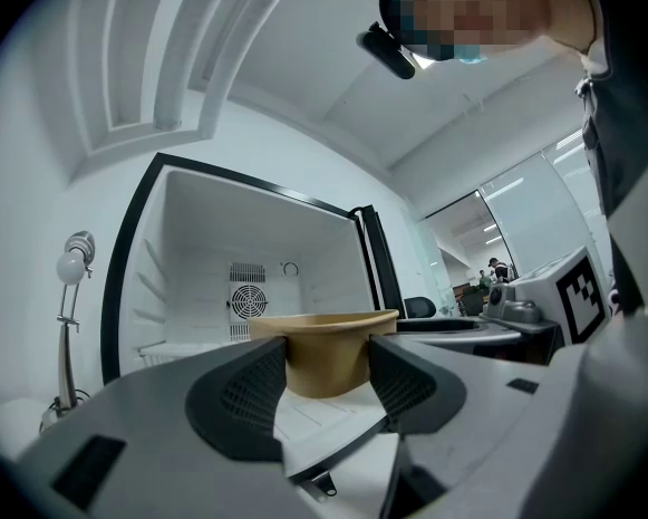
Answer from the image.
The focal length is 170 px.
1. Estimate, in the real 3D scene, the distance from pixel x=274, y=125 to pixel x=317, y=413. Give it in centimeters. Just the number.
156.7
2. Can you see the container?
yes
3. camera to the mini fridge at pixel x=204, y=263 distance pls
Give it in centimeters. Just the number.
34.1
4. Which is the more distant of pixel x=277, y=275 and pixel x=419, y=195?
pixel x=419, y=195
